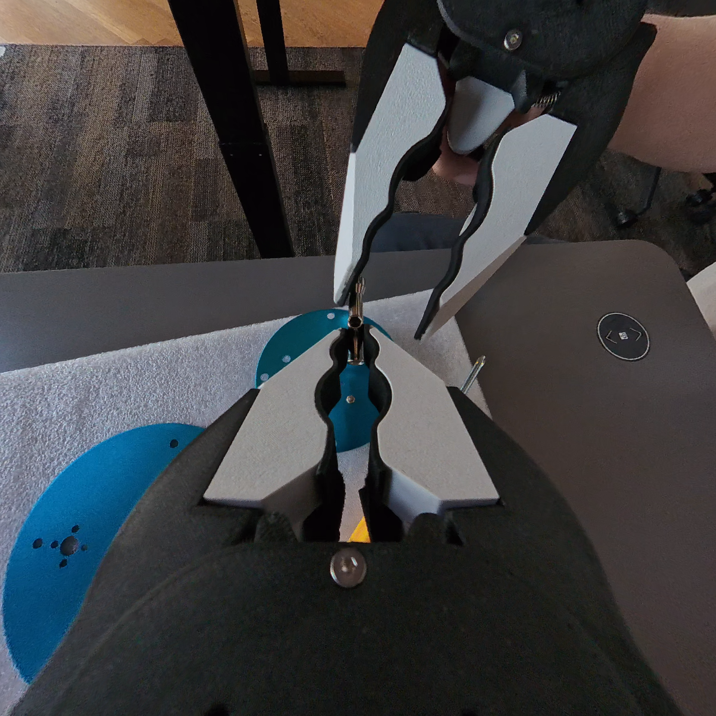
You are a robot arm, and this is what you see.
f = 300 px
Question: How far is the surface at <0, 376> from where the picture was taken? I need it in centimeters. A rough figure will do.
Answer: 17

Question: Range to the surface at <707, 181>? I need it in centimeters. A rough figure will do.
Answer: 128

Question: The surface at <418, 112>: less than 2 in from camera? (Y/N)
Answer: N

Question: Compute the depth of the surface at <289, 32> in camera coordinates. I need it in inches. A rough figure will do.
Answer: 56

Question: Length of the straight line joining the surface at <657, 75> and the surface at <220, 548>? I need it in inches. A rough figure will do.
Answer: 12

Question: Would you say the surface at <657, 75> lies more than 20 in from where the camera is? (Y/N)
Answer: N

